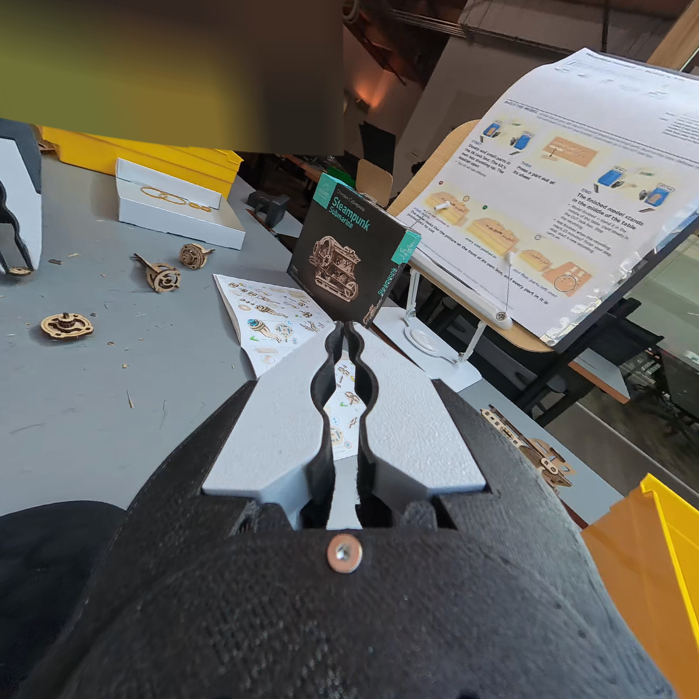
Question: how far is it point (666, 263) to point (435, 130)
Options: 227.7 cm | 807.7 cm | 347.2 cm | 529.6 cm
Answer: 347.2 cm

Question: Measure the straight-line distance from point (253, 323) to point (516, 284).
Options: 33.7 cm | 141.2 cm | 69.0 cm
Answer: 33.7 cm

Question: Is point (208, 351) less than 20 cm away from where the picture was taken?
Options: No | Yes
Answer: No

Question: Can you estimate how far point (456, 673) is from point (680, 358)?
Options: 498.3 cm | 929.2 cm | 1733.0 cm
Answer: 498.3 cm

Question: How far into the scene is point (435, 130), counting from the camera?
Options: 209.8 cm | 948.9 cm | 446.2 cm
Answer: 446.2 cm

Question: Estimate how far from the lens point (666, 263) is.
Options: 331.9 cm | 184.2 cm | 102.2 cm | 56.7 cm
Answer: 331.9 cm

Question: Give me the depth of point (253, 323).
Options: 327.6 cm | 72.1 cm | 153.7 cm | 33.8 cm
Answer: 33.8 cm

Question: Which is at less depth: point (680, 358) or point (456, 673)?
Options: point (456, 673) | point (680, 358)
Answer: point (456, 673)

